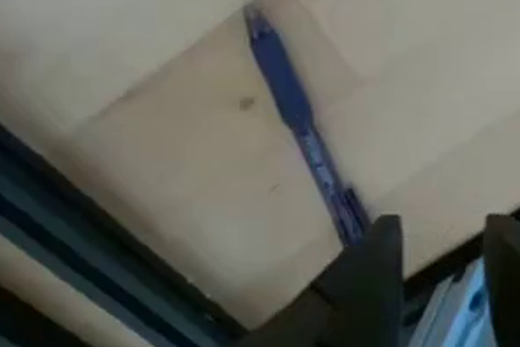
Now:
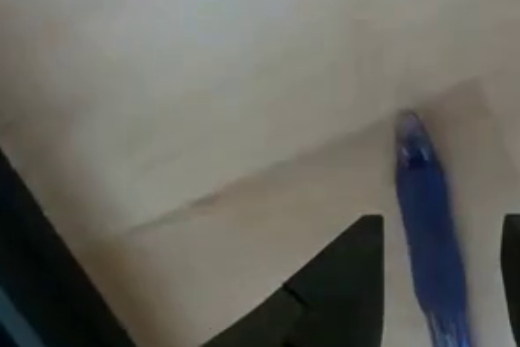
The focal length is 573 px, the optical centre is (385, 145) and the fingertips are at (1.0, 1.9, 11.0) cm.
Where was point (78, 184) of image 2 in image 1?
[32, 104]
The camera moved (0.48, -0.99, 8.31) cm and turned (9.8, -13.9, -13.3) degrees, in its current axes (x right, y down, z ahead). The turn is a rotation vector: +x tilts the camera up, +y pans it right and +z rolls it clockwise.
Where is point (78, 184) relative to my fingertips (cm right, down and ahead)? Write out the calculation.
In image 1: (32, 104)
Lens distortion: small
Without the rotation = (32, 104) rotated by (-9.8, 13.9, 13.3) degrees = (208, 145)
Parallax in x = 208 - 78 = 130 px
Pixels from centre = 208 - 385 = -177 px
Depth = (focal length * move right - pixels from centre * move ahead) / parallax = (573 * 0.48 - (-177) * 8.31) / 130 = (275.04 - (-1470.87)) / 130 = 1745.91 / 130 = 13.4 cm
Right of the camera = (x - centre x) * depth / focal length = (78 - 385) * 13.4 / 573 = -7.2 cm
Down from the camera = (y - centre y) * depth / focal length = (184 - 145) * 13.4 / 573 = 0.9 cm
Offset = (right, down, depth) - fingertips = (-7.2, 0.9, 13.4) - (1.0, 1.9, 11.0) = (-8.2, -1.0, 2.4) cm
Between the fingers? no
